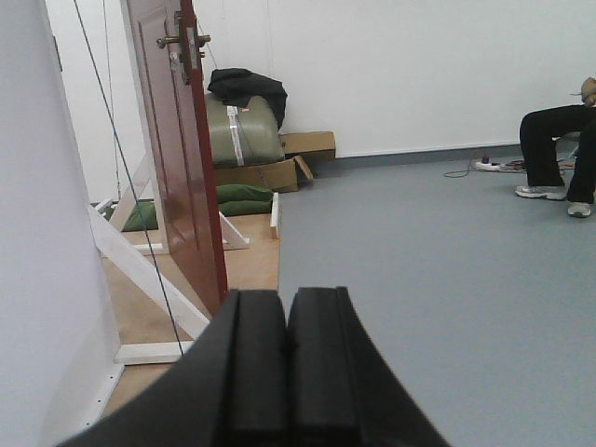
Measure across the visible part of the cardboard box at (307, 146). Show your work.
Physical span ≈ 24.1 cm
Edge pixels: (306, 132), (309, 162)
Apparent span = √((309 - 306)² + (162 - 132)²) = 30 px
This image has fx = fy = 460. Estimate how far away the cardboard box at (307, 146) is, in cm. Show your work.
Distance = focal length × physical span / apparent span = 460 × 24.1 / 30 = 369.5 cm
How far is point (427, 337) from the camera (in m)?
1.66
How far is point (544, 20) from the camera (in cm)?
360.9
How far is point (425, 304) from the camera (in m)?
1.86
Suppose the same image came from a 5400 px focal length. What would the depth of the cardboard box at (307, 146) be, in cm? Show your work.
Distance = focal length × physical span / apparent span = 5400 × 24.1 / 30 = 4338.0 cm
